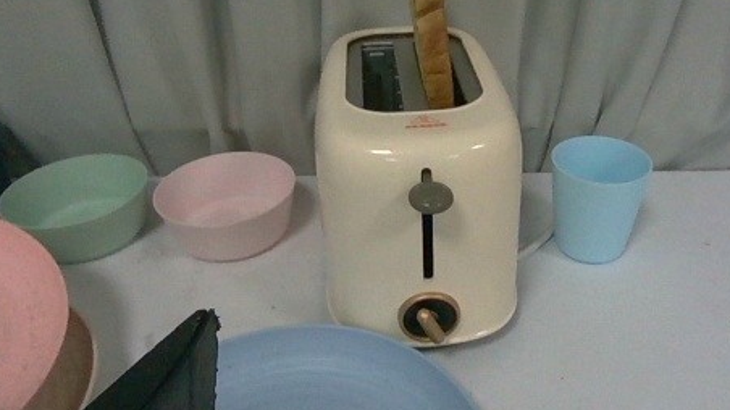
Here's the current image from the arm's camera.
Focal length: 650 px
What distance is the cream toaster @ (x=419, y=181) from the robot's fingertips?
26.9 cm.
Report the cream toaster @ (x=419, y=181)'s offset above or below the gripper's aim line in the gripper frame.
Down 12.1 cm.
